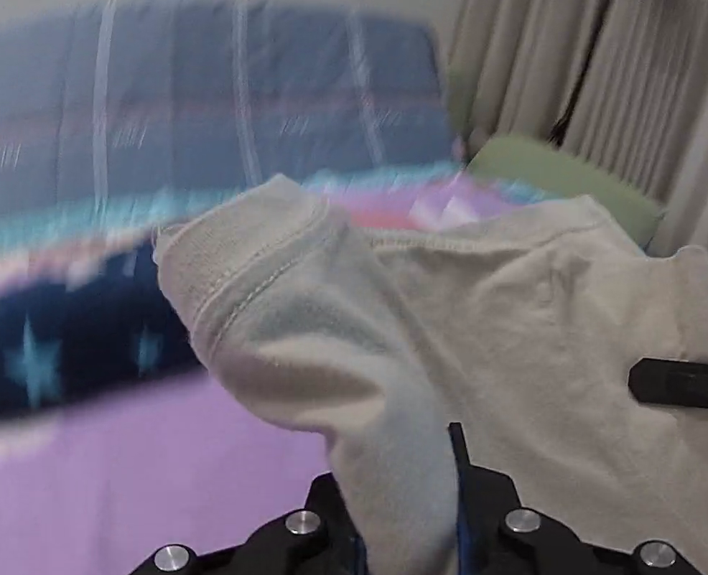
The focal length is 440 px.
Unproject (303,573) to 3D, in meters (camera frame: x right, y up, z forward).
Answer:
(-0.011, -0.049, 0.066)

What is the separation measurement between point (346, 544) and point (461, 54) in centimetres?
164.0

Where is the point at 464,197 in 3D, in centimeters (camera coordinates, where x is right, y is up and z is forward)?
(20.7, 17.5, 81.6)

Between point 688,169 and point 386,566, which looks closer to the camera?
point 386,566

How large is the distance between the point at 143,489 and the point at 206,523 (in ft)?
0.145

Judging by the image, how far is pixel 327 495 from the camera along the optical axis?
0.087 metres

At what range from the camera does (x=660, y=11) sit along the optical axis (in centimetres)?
78.0

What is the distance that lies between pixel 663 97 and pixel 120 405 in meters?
1.253

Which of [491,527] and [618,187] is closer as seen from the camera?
[491,527]

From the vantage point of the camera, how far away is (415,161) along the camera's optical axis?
105.4 cm

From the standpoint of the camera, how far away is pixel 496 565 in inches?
2.50

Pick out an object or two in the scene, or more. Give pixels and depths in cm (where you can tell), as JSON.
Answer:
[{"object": "pale grey folded cotton garment", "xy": [514, 348]}, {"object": "purple floral bedsheet", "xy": [83, 506], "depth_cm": 19.6}]

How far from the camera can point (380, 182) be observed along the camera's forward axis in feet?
3.229

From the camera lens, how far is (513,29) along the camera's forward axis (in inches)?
48.18

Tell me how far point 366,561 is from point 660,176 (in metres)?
1.209

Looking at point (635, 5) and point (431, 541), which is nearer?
point (431, 541)

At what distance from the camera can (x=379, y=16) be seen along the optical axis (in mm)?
1052

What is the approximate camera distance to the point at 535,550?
0.062m
